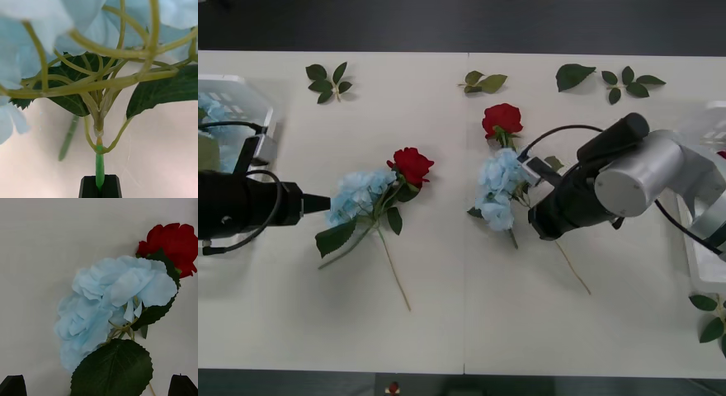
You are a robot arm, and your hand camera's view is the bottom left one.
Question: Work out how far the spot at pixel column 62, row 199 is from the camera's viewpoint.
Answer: 22.3 cm.

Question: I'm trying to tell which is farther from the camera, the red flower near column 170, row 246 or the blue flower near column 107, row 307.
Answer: The red flower.

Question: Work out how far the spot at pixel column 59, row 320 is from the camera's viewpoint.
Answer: 19.9 cm.

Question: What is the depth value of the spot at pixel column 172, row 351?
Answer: 29.4 cm.

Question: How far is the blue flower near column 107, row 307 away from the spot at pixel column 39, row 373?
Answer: 13.0 cm.

